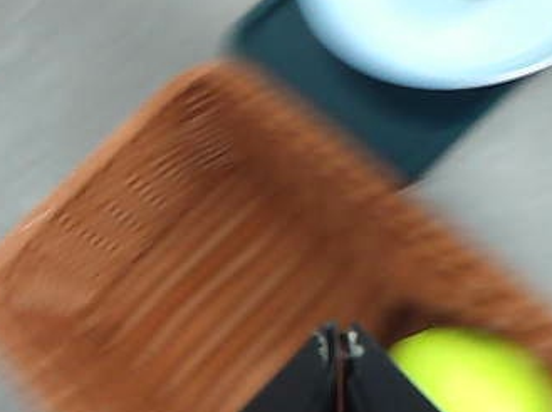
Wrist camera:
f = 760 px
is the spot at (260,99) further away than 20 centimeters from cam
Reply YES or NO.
YES

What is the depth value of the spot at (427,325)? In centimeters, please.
approx. 38.8 centimeters

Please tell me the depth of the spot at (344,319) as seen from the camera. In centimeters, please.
approx. 40.2 centimeters

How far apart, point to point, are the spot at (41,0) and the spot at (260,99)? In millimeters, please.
approx. 250 millimeters

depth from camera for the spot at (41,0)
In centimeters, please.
approx. 57.0 centimeters

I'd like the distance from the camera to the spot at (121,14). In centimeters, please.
approx. 54.2 centimeters

